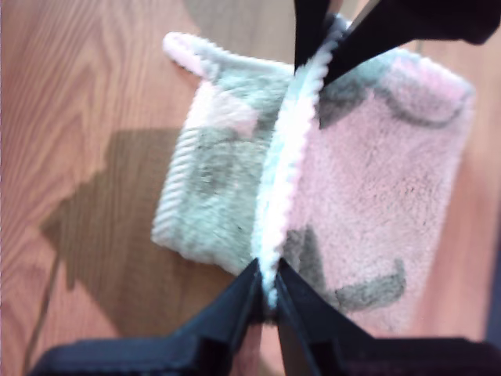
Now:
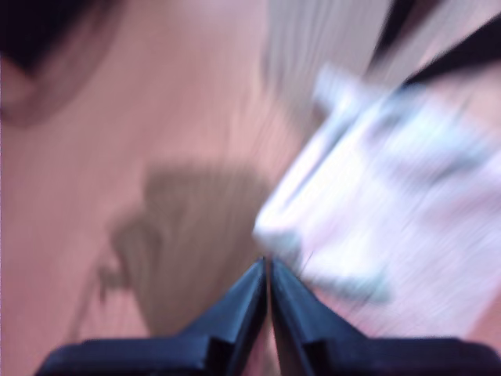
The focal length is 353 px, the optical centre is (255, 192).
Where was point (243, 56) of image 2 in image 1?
[77, 53]
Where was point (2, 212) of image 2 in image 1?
out of view
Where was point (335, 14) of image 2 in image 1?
out of view
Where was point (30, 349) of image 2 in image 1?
out of view
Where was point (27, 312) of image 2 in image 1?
out of view
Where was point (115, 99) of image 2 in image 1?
out of view
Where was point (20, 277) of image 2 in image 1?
out of view
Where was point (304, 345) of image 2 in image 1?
on the gripper
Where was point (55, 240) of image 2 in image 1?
out of view
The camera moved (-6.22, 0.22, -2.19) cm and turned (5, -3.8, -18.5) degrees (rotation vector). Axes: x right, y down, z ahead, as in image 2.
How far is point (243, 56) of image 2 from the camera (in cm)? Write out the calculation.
In image 1: (77, 53)
Lens distortion: small
Corrected for the turn = (77, 53) rotated by (-5, 3.8, 18.5) degrees = (155, 48)
Shift in x = 155 - 243 = -88 px
Pixels from centre = 155 - 255 = -100 px
Depth = (focal length * move right - pixels from centre * move ahead) / shift = (353 * (-6.22) - (-100) * (-2.19)) / (-88) = (-2195.66 - 219) / (-88) = -2414.66 / (-88) = 27.4 cm
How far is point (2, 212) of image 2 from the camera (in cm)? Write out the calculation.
In image 1: out of view, so can't triangulate
Depth ~ 26.5 cm
